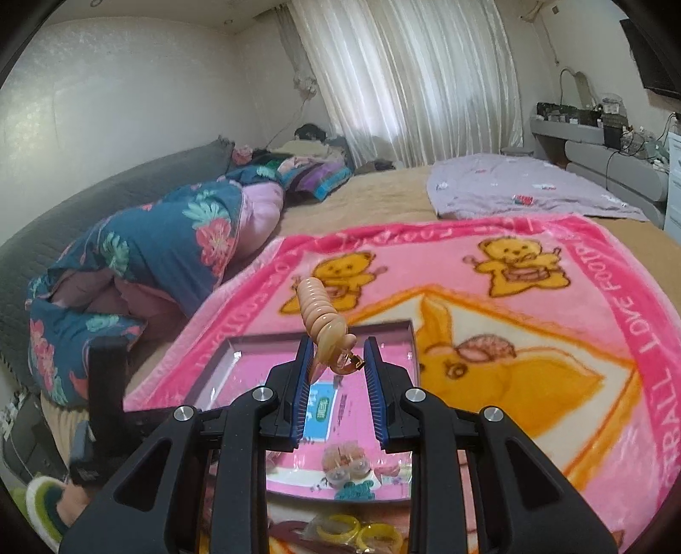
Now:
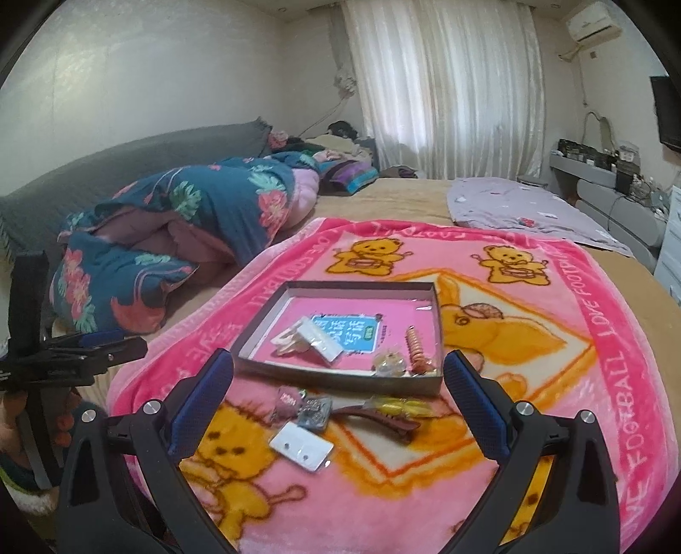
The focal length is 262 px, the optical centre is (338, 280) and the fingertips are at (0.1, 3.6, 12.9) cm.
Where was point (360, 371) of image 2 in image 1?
[308, 474]
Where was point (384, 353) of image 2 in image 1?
[337, 450]
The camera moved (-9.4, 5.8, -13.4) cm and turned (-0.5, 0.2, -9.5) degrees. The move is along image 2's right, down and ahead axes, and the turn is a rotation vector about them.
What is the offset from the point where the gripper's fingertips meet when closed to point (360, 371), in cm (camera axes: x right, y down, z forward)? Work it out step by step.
Match in image 1: (308, 474)
Lens distortion: too large to triangulate
Depth by eye ≈ 35.0 cm
Right of the camera ≈ 3.2 cm
Down from the camera ≈ 12.8 cm
Offset = (right, down, depth) - fingertips = (3.2, 12.8, 35.0) - (0.1, 3.6, 12.9) = (3.1, 9.2, 22.1) cm
Between the fingers? no
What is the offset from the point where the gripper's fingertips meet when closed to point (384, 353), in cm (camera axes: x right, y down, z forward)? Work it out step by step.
Match in image 1: (337, 450)
Lens distortion: too large to triangulate
Depth by eye ≈ 34.1 cm
Right of the camera ≈ 6.3 cm
Down from the camera ≈ 9.9 cm
Offset = (right, down, depth) - fingertips = (6.3, 9.9, 34.1) - (0.1, 3.6, 12.9) = (6.2, 6.3, 21.2) cm
Between the fingers? no
